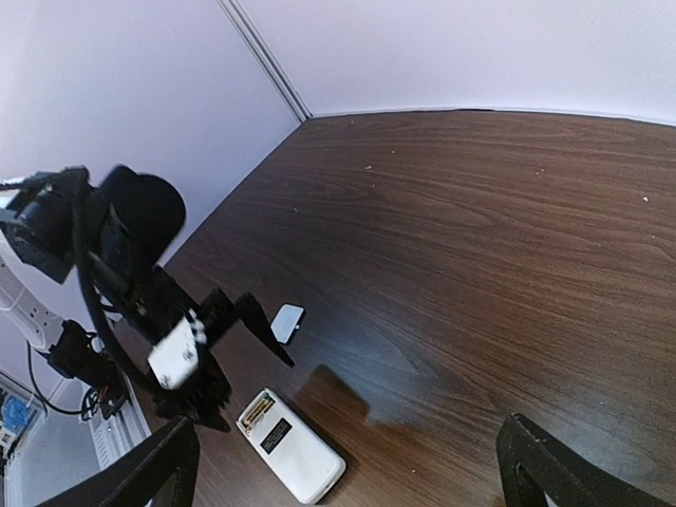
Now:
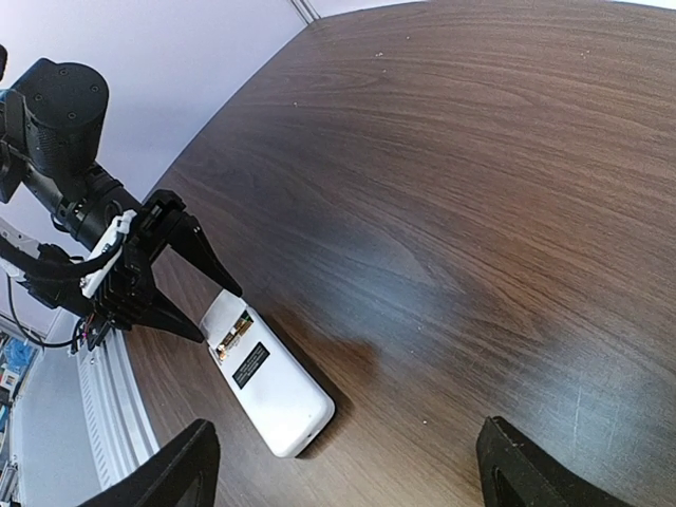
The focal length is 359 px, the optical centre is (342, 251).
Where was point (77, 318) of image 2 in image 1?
[87, 387]
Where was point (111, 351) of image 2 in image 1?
[129, 421]
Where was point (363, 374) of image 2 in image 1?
[366, 440]
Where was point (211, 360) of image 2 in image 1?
[239, 432]
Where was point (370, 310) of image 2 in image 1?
[369, 392]
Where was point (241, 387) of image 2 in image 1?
[268, 452]
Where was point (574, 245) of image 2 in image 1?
[520, 340]
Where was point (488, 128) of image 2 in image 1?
[458, 246]
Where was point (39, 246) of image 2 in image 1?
[63, 323]
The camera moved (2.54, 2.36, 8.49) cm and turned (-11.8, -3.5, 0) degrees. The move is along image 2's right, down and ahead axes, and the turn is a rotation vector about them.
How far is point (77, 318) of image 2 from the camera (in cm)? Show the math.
Match in image 1: (87, 387)
Lens distortion: too large to triangulate
Depth: about 54.3 cm
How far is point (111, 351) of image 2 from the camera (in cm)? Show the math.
Match in image 1: (129, 421)
Lens distortion: too large to triangulate
Depth: about 41.7 cm
